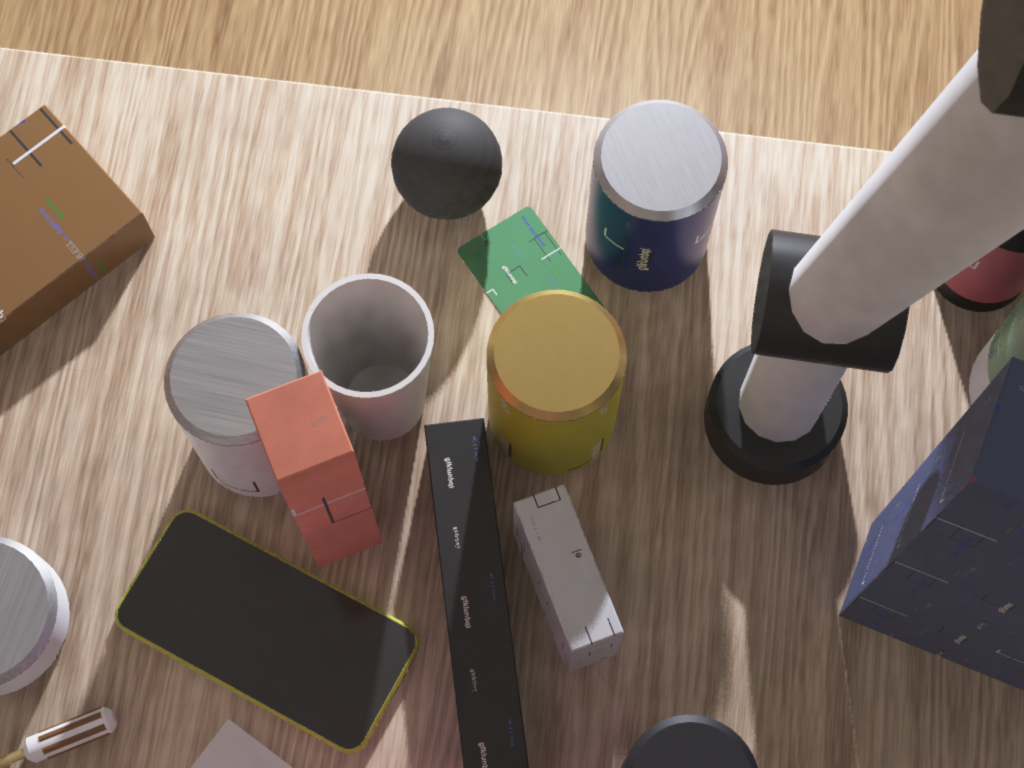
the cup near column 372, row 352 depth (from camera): 96 centimeters
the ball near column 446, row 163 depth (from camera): 95 centimeters
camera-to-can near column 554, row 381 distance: 86 centimeters
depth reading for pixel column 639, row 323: 98 centimeters
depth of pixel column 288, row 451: 77 centimeters
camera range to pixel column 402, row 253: 100 centimeters
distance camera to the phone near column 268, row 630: 92 centimeters
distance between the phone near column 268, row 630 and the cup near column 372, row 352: 17 centimeters
